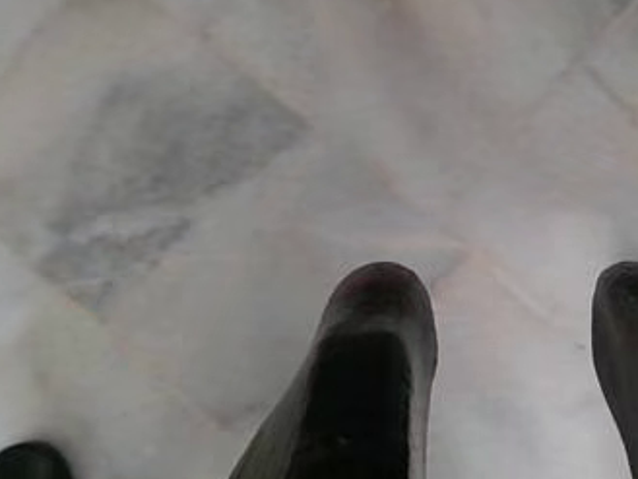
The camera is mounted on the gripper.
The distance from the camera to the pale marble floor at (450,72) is sixty-nine centimetres.
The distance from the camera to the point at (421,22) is seventy centimetres.
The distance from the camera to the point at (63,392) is seventy centimetres.
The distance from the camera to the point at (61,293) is seventy-one centimetres.
